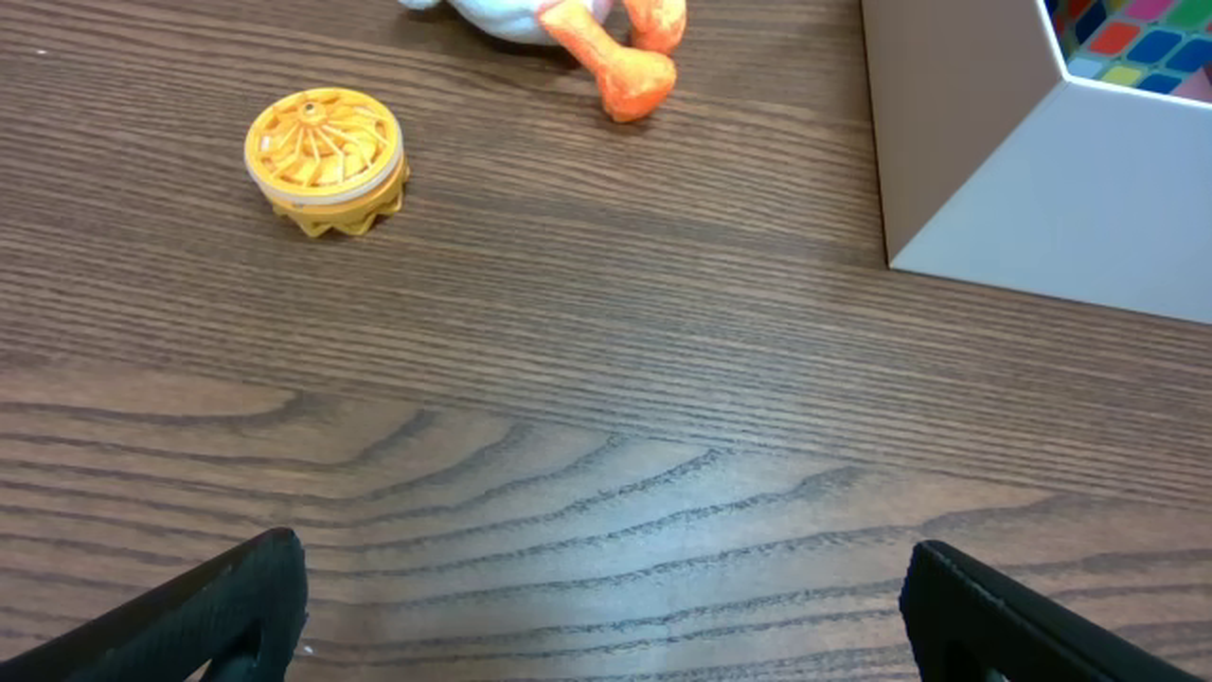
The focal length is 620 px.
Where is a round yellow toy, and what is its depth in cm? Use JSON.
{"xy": [326, 161], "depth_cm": 20.2}
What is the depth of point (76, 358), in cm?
18.9
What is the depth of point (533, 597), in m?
0.174
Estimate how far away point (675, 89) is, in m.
0.273
